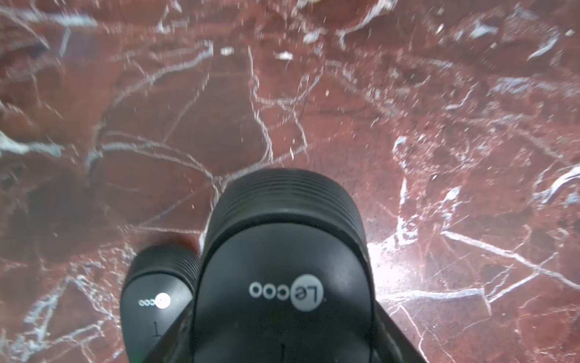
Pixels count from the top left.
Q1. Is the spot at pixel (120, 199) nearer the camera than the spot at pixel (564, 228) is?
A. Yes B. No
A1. A. Yes

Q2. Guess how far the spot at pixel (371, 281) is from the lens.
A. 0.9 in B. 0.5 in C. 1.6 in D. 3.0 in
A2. D. 3.0 in

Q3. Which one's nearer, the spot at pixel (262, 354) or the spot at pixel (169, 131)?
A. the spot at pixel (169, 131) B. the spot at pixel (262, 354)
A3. B. the spot at pixel (262, 354)

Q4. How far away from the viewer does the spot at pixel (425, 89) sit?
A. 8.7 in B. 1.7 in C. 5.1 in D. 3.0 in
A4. A. 8.7 in

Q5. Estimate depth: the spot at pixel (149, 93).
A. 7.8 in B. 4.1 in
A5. A. 7.8 in

